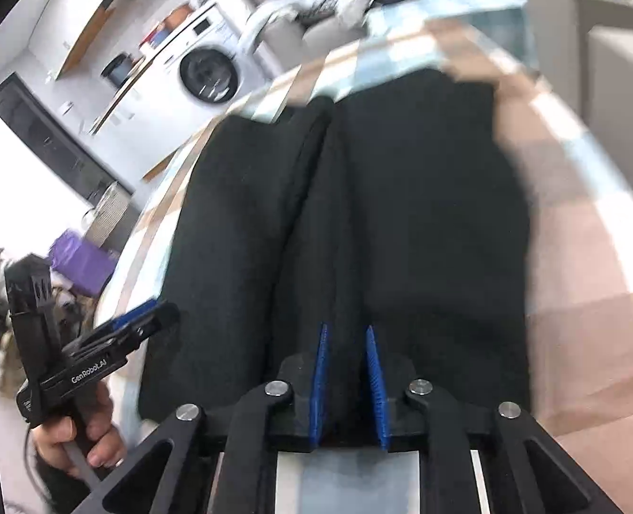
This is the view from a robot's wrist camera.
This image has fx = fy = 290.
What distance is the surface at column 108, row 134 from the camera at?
Estimated at 85.1 in.

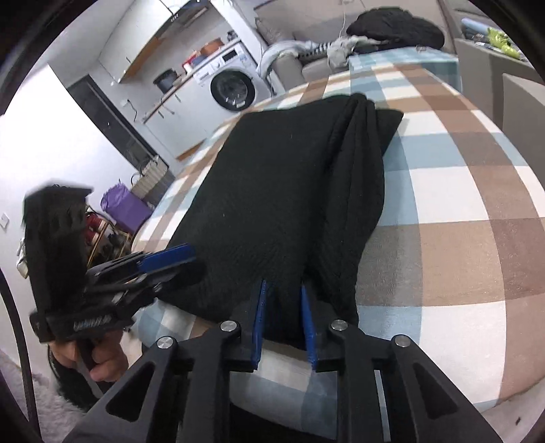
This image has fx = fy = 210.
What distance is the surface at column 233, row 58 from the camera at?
Estimated at 53.4 in.

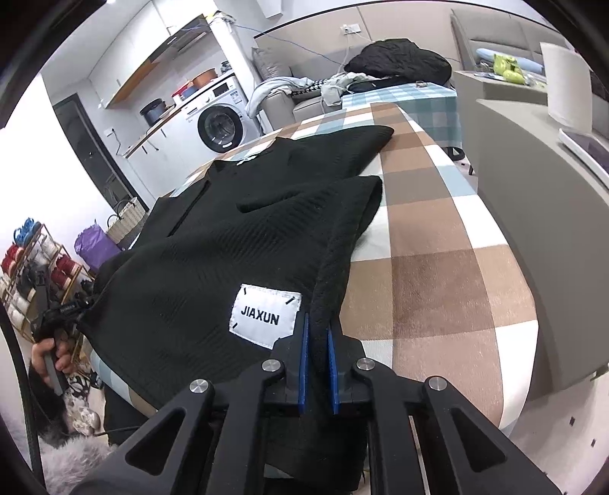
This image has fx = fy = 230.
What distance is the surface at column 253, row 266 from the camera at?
Estimated at 7.2 in.

